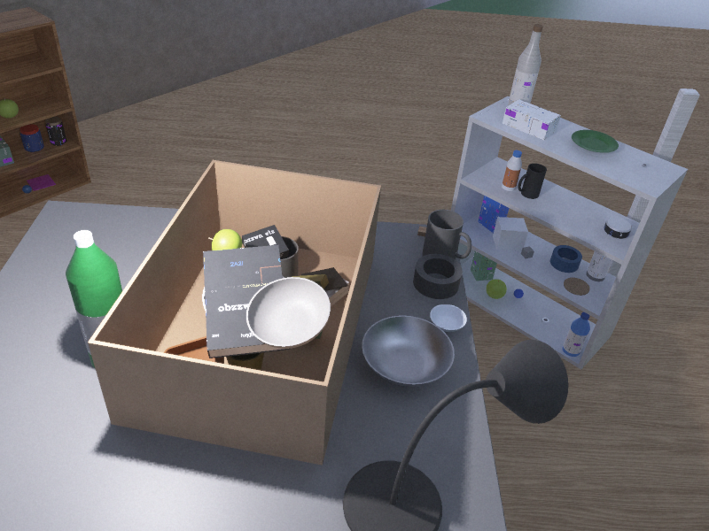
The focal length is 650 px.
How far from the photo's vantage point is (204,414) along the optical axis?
3.697 feet

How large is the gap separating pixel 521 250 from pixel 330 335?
132.6cm

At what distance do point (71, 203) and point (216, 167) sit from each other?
47.4 centimetres

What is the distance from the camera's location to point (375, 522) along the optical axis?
106.5cm

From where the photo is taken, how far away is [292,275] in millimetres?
1508

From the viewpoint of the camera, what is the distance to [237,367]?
3.402 feet

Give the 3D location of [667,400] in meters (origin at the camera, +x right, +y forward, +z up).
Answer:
(1.130, 2.333, -0.488)

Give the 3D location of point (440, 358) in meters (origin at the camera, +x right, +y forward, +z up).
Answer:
(0.179, 1.353, -0.196)

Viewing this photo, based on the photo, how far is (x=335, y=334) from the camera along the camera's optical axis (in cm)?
140.9

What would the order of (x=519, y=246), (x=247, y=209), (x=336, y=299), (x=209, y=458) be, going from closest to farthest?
(x=209, y=458)
(x=336, y=299)
(x=247, y=209)
(x=519, y=246)

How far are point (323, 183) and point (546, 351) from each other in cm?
68.7

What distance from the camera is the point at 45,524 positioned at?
3.426 feet

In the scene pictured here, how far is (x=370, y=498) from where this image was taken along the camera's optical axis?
109.7 cm

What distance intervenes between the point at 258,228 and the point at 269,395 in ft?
2.094

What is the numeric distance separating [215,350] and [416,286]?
54.7 cm

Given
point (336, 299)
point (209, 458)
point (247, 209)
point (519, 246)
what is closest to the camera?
point (209, 458)

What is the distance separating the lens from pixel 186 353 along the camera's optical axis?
1270mm

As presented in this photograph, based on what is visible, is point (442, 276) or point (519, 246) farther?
point (519, 246)

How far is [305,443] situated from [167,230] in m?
0.508

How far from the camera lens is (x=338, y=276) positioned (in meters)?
1.497

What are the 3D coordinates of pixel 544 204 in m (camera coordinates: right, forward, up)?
(0.681, 2.316, 0.217)

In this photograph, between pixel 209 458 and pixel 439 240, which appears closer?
pixel 209 458
